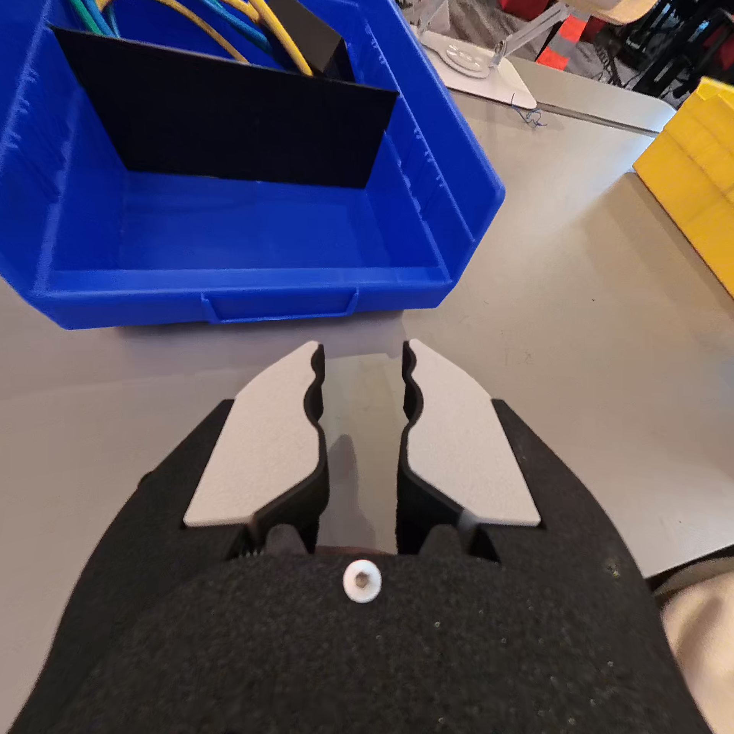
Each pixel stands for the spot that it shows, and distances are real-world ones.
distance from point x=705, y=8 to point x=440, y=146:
147 in
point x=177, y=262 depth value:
8 in
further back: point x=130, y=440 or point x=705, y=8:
Point x=705, y=8
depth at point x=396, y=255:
9 in
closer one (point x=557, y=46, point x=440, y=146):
Point x=440, y=146
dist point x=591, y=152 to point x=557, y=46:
66 in
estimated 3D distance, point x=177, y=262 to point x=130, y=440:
5 in
